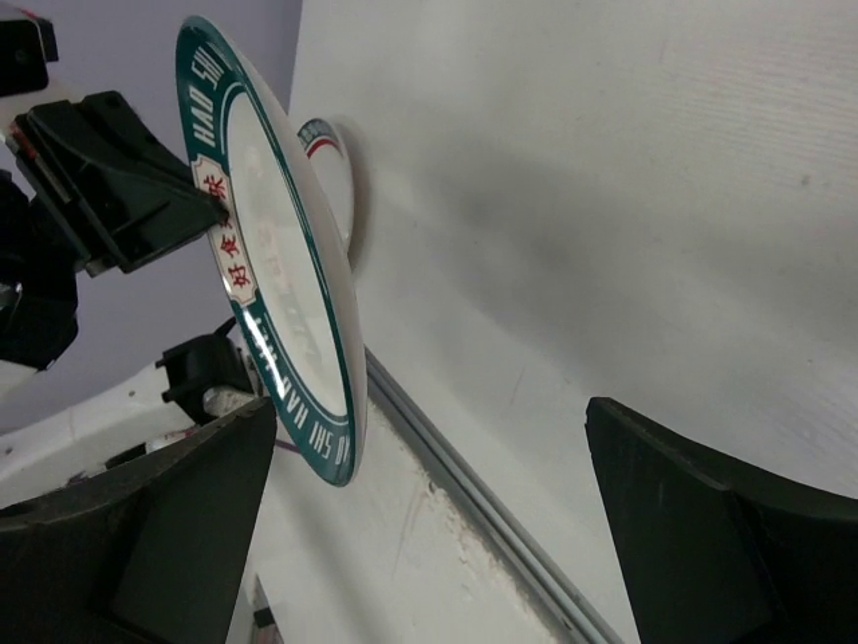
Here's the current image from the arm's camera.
How far must the fingertips go to be at the plate at (275,309)? (Unit: cm)
Answer: 16.9 cm.
